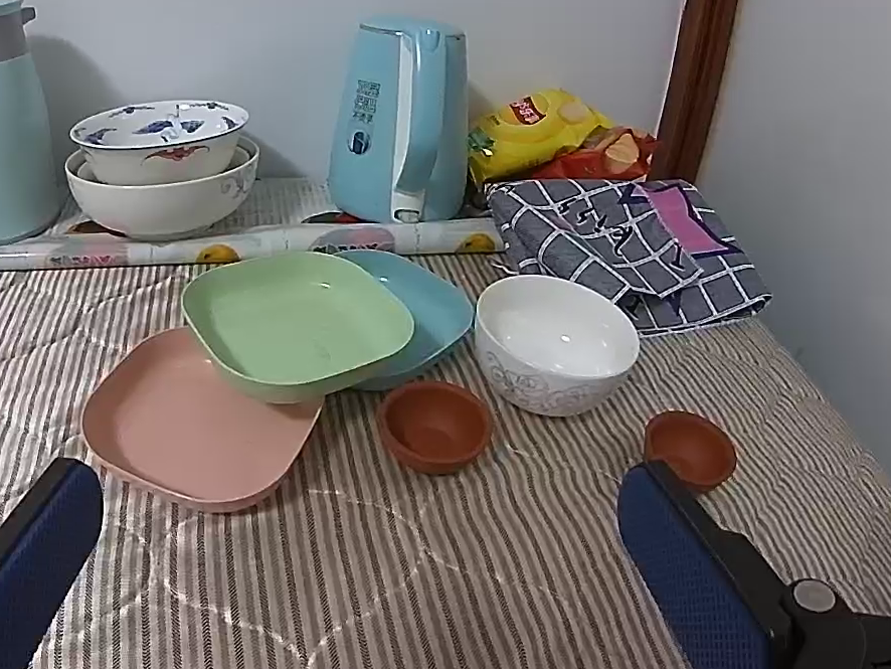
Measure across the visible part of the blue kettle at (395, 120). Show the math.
Physical span ≈ 13.3 cm
Edges: (338, 113), (470, 131)
Span in the image = sqrt((470 - 338)^2 + (131 - 113)^2) = 133 px
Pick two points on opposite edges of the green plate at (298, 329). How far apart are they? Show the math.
Physical span ≈ 13.9 cm
Edges: (204, 349), (401, 300)
Span in the image = sqrt((401 - 204)^2 + (349 - 300)^2) = 203 px
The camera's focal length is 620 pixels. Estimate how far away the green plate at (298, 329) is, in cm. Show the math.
Distance = focal length * physical span / span in the image = 620 * 13.9 / 203 = 42.5 cm
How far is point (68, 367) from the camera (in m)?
0.423
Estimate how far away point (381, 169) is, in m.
0.585
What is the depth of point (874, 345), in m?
0.490
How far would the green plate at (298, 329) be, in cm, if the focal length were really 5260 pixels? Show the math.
Distance = focal length * physical span / span in the image = 5260 * 13.9 / 203 = 360.2 cm
